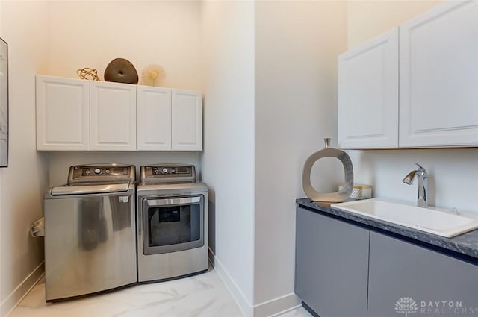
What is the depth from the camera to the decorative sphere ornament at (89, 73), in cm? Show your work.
Edges: (76, 72), (98, 74)
True span across the line of sight ≈ 25.1 cm
Apparent span = √((98 - 76)² + (74 - 72)²) = 22 px
Focal length ≈ 220 px
Distance = focal length × true span / apparent span = 220 × 25.1 / 22 = 251.0 cm
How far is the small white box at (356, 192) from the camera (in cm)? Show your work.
Edges: (338, 190), (372, 191)
True span across the line of sight ≈ 26.5 cm
Apparent span = √((372 - 338)² + (191 - 190)²) = 34 px
Distance = focal length × true span / apparent span = 220 × 26.5 / 34 = 171.5 cm
